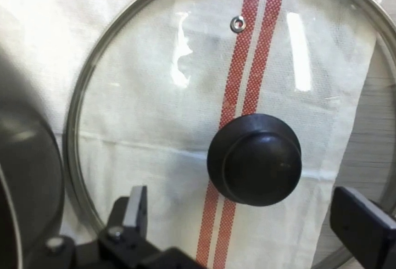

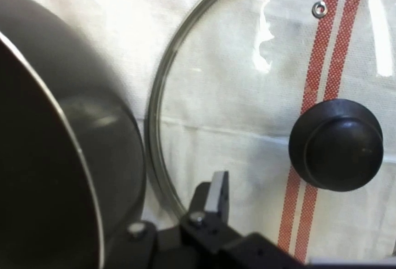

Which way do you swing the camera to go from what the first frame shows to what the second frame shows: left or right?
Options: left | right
left

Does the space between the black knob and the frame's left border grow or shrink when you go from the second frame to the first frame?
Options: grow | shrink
shrink

